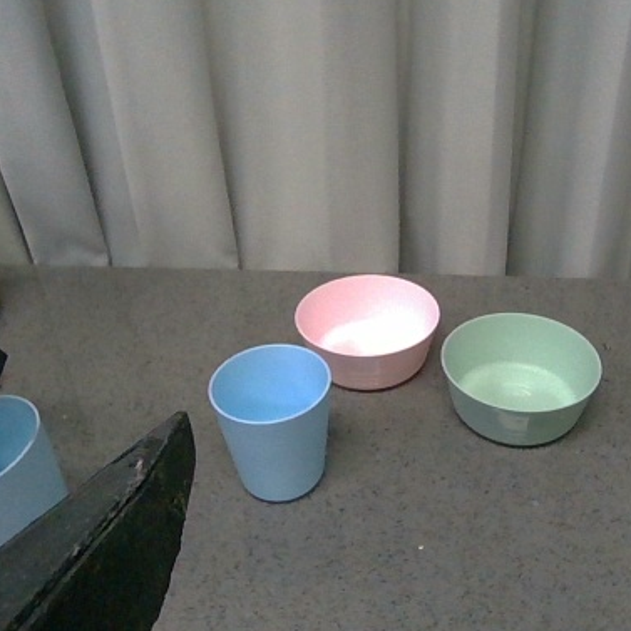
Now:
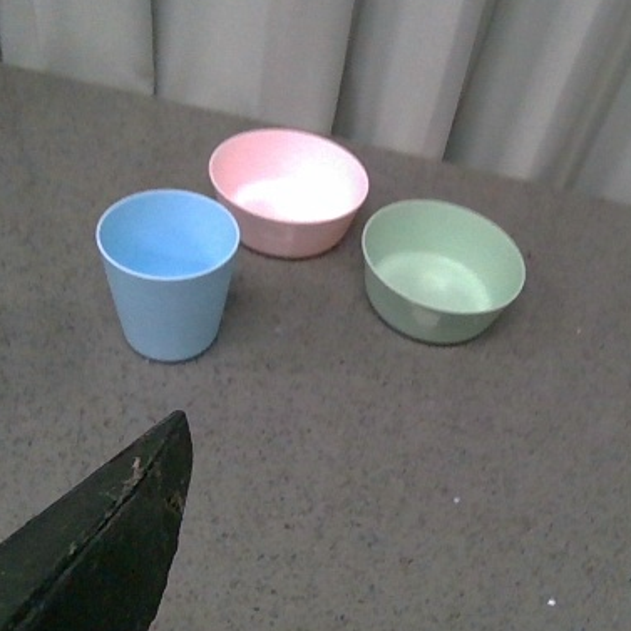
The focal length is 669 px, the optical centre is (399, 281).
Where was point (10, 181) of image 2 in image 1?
[130, 364]
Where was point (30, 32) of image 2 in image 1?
[133, 236]
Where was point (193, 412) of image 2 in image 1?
[311, 545]
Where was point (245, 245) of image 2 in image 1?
[337, 384]
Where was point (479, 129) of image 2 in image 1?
[534, 240]
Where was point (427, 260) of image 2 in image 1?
[506, 368]
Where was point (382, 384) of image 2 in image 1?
[484, 492]
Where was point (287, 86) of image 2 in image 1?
[352, 237]
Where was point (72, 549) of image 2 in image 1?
on the gripper
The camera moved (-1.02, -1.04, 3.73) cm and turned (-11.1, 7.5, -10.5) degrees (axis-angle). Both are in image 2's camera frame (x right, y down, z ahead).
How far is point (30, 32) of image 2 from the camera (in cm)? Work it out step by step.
Same point in image 1: (133, 236)
Lens distortion: small
Without the rotation = (133, 236) rotated by (11.1, -7.5, 10.5) degrees = (39, 33)
Shift in x = 39 - 30 = 9 px, too small to triangulate
Depth by eye ~ 59.6 cm
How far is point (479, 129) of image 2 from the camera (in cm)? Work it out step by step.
Same point in image 1: (534, 240)
Lens distortion: small
Without the rotation = (534, 240) rotated by (11.1, -7.5, 10.5) degrees = (465, 127)
Shift in x = 465 - 479 = -14 px
Pixels from centre = 465 - 399 = 66 px
Depth = (focal length * move right - pixels from centre * move ahead) / shift = (669 * (-1.02) - 66 * 3.73) / (-14) = (-682.38 - 246.18) / (-14) = -928.56 / (-14) = 66.3 cm
